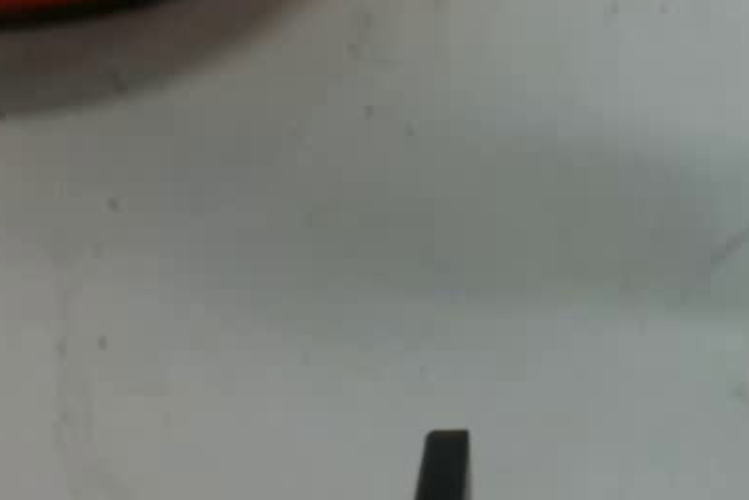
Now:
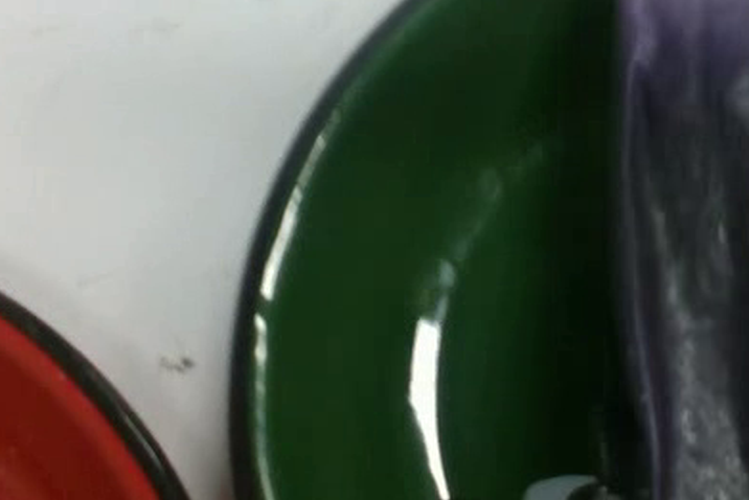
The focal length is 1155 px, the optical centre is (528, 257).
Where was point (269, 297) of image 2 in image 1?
out of view
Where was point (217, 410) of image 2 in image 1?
out of view
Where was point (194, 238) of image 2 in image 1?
out of view
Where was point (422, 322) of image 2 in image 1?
out of view
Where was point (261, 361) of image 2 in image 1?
out of view
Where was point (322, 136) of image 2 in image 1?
out of view
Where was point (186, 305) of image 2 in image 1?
out of view
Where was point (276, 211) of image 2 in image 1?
out of view
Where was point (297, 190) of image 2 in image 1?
out of view
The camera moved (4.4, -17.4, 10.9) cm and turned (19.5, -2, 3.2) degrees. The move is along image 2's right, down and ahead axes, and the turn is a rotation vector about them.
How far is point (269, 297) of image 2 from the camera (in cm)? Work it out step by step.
In image 1: out of view, so can't triangulate
Depth: about 21.8 cm
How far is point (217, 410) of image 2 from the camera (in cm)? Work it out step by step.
In image 1: out of view, so can't triangulate
Depth: about 24.3 cm
